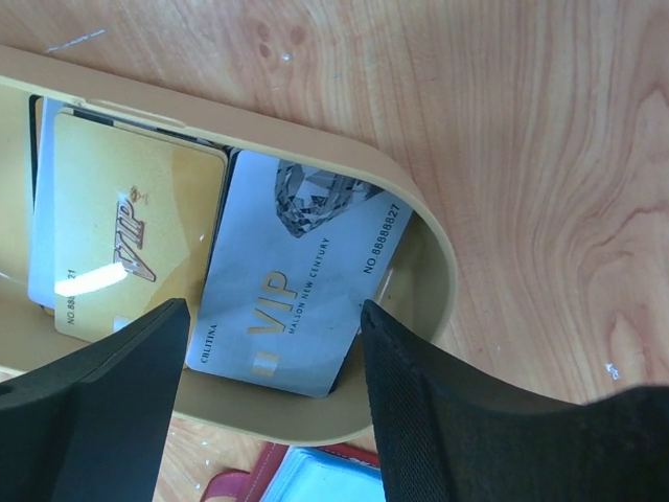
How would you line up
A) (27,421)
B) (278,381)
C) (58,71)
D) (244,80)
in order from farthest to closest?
(278,381), (244,80), (58,71), (27,421)

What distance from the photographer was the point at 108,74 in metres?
0.131

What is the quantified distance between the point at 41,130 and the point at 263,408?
121mm

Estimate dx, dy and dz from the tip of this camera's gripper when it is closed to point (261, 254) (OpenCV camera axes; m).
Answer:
(-0.002, -0.018, -0.006)

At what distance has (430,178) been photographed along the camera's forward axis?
158 mm

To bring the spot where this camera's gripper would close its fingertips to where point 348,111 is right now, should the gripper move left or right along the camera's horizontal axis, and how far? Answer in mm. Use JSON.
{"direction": "right", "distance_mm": 26}

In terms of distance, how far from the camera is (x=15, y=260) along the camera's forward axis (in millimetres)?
168

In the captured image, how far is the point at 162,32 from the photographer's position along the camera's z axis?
0.136 metres

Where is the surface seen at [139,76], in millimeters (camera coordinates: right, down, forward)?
(-65, -58, 142)

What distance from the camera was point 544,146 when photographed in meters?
0.154

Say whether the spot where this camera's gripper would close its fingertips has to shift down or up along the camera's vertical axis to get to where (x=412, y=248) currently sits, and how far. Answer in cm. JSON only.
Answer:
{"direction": "up", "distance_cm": 2.0}

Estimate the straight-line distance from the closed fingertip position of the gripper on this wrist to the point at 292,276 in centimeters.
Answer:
1.3

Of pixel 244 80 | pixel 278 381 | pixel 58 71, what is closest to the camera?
pixel 58 71

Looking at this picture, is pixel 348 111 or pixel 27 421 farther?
pixel 348 111

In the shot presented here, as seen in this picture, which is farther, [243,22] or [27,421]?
[243,22]

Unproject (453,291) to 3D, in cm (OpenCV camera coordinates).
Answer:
(3.2, 1.1, 12.7)

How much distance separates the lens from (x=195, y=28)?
0.136 m

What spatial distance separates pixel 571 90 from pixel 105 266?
6.36 inches

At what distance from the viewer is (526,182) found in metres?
0.159

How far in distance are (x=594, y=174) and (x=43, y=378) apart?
0.552 feet

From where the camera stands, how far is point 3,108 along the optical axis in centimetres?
14.2

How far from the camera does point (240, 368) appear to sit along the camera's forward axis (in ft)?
0.535

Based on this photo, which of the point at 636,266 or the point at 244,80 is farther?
the point at 636,266

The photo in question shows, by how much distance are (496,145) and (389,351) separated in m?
0.087

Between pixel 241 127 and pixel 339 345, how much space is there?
3.19 inches

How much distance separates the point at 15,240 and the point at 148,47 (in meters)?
0.094

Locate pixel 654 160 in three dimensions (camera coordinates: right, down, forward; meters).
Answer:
(0.103, -0.029, 0.156)
